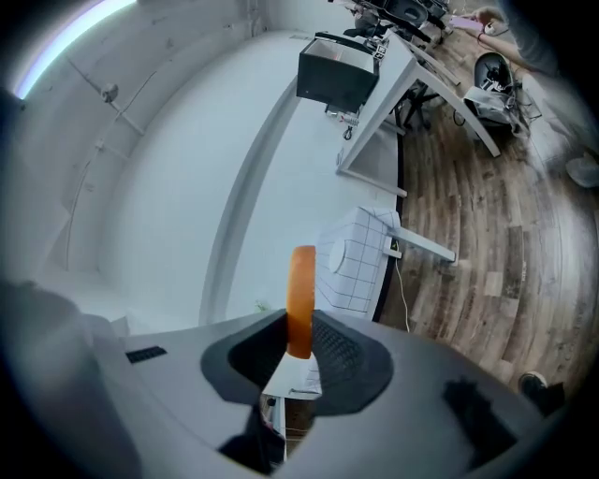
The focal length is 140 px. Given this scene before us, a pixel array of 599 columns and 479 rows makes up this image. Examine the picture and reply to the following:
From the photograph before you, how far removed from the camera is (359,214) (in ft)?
1.673

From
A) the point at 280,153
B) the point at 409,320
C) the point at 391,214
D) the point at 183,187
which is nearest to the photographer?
the point at 391,214

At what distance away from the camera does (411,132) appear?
114.5 centimetres

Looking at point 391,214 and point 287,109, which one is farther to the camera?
point 287,109

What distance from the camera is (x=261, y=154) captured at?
3.626ft

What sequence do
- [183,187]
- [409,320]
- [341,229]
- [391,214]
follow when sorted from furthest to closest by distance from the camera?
[183,187], [409,320], [341,229], [391,214]

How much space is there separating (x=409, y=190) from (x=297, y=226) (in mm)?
1136

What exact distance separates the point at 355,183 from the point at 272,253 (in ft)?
3.023

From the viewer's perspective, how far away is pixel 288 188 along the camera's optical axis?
1100 millimetres

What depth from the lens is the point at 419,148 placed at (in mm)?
1018

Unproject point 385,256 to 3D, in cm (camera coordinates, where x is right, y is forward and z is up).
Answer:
(74.7, 114.6, -16.2)

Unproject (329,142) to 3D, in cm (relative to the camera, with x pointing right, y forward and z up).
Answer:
(27.4, 118.5, 91.7)

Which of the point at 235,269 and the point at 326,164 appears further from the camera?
the point at 326,164

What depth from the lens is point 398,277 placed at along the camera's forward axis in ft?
3.433

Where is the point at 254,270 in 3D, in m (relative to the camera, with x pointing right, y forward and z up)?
(-0.352, 1.015, -0.242)

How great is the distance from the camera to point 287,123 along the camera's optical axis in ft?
3.821

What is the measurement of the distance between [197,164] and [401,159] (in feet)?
6.541

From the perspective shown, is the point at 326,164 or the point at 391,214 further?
the point at 326,164

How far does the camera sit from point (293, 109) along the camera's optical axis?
1.189 m

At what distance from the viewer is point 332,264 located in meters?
0.575

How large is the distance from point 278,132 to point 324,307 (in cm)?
145.3

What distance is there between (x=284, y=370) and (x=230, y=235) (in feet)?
3.560

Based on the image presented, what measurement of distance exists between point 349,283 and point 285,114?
1628 millimetres
